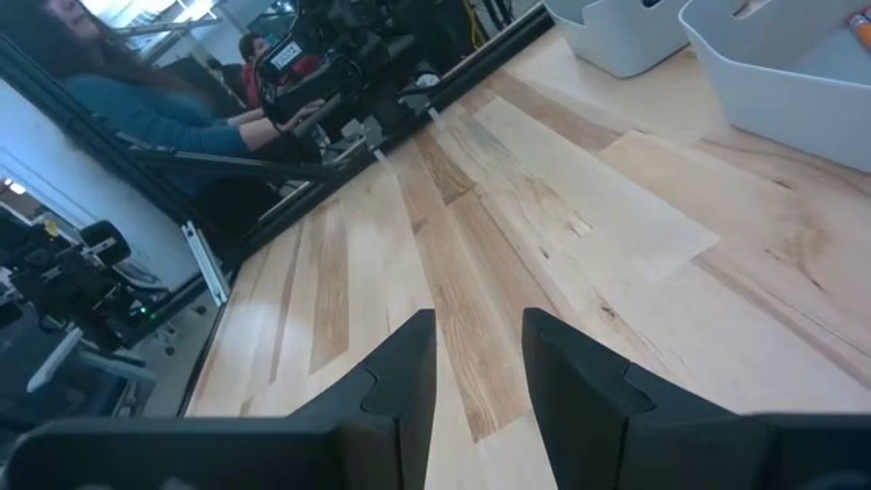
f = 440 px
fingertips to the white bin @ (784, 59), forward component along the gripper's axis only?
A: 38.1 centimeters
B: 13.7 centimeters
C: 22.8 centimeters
C
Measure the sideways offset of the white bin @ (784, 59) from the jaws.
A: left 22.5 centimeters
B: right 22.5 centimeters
B
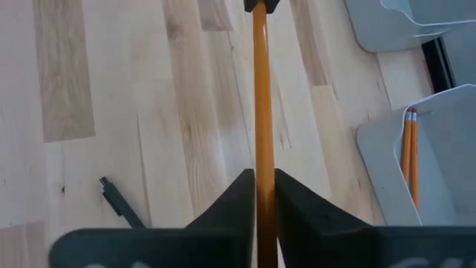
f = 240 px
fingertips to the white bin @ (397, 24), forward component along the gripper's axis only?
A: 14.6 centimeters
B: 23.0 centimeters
B
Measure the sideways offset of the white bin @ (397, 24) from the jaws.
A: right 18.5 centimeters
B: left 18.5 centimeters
A
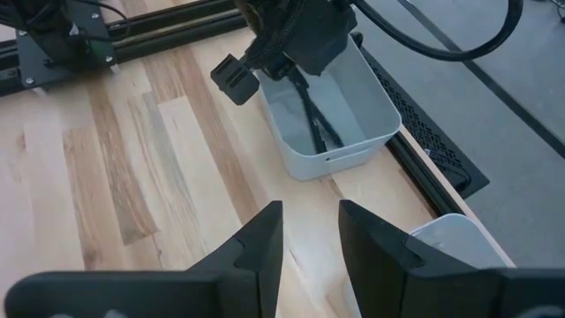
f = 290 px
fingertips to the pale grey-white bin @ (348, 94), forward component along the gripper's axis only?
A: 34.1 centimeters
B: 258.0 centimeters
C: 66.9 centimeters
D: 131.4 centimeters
A
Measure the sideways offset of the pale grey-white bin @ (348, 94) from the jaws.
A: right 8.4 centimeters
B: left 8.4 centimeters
A
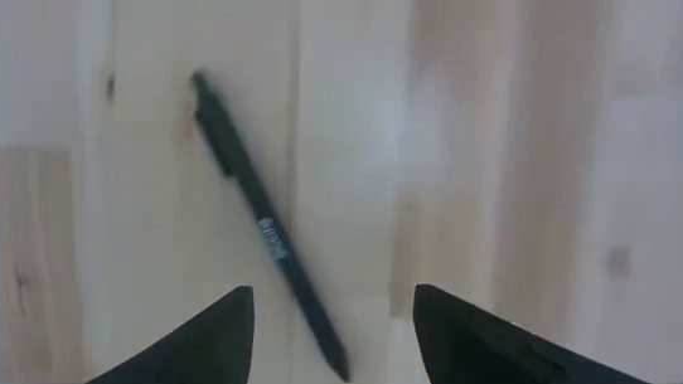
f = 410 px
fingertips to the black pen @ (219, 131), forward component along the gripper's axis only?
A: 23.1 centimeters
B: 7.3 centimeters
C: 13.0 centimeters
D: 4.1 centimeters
B
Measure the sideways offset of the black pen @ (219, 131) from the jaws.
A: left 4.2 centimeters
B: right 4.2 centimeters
A
